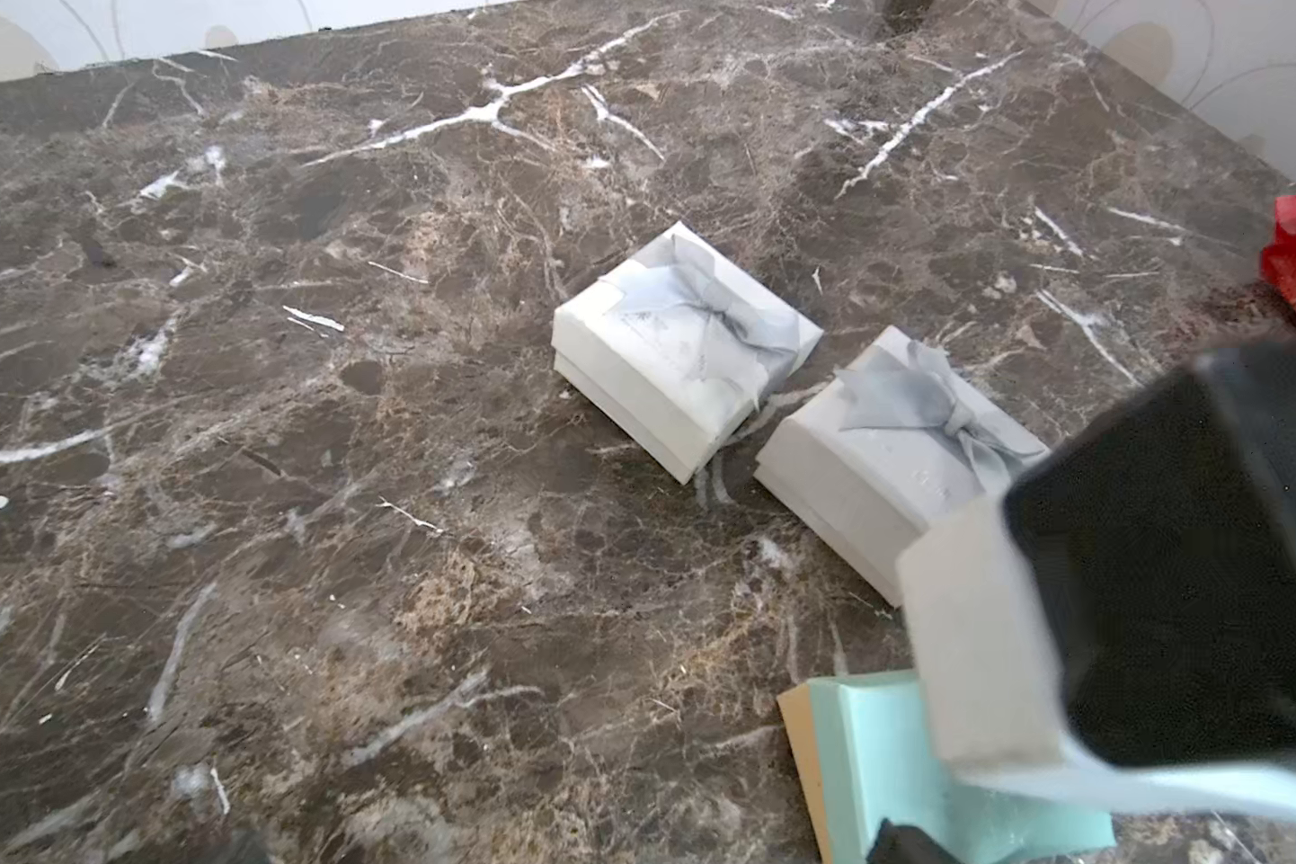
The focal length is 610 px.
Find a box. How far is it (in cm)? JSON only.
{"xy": [652, 365], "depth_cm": 21.1}
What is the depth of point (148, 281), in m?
0.24
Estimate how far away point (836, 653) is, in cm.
21.3
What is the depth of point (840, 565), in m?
0.23
